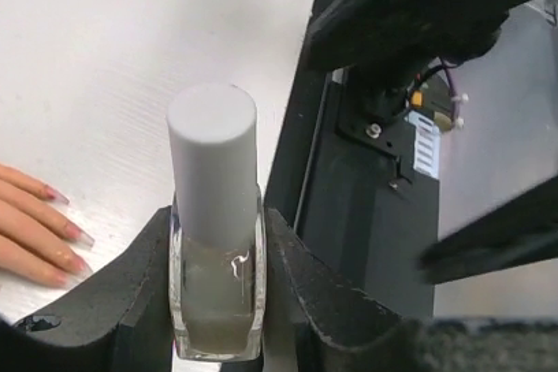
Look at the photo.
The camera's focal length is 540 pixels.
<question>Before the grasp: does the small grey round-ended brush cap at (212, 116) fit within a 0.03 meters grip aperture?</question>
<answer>Yes.</answer>
